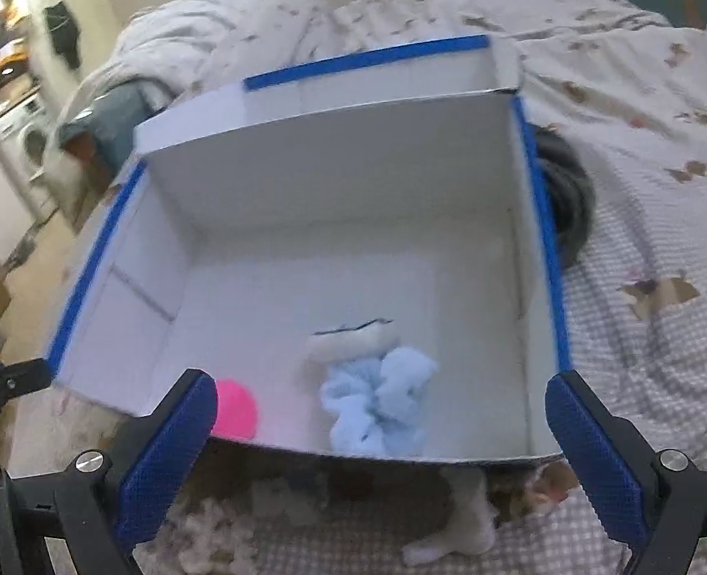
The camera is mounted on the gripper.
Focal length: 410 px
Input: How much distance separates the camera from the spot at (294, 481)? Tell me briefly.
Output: Somewhere near 10.2 inches.
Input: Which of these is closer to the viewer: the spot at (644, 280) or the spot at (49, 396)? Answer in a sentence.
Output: That would be the spot at (644, 280).
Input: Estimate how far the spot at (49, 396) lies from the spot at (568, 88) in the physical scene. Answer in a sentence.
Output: I get 33.8 inches.
